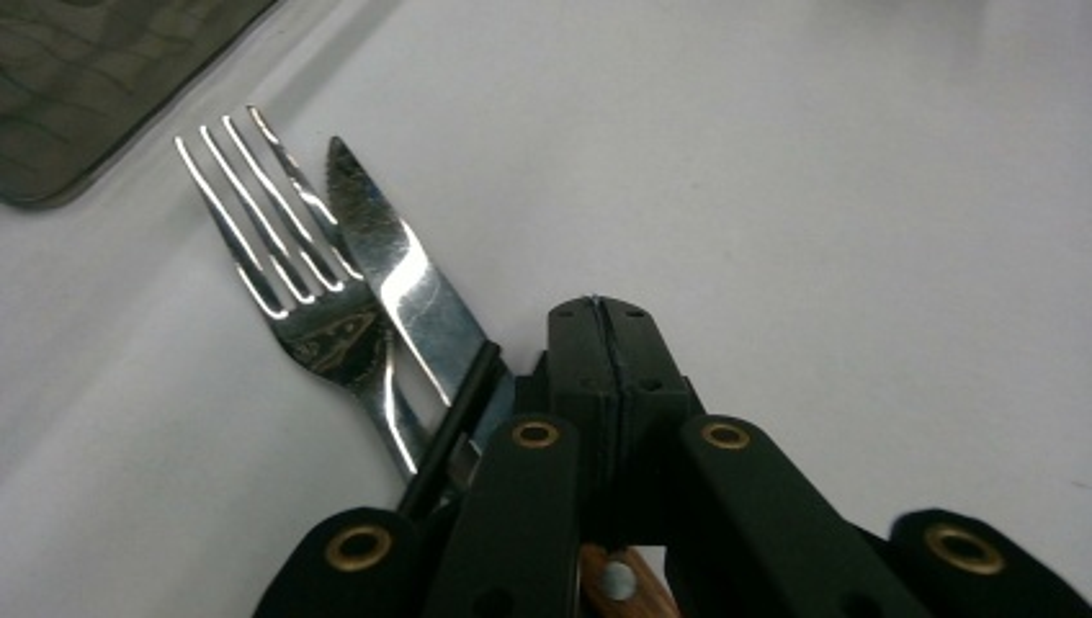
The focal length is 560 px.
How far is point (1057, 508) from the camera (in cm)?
11.6
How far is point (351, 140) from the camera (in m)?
0.146
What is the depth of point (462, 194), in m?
0.141
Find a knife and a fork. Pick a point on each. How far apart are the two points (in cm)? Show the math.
Knife: pixel (431, 315), depth ≈ 11.9 cm
Fork: pixel (328, 320), depth ≈ 11.9 cm
Offset in the image plane ≈ 2.2 cm
Depth offset = 11.9 − 11.9 = 0.0 cm
Distance = √(offset in the image plane² + depth offset²) = √(2.2² + 0.0²) = 2.2 cm
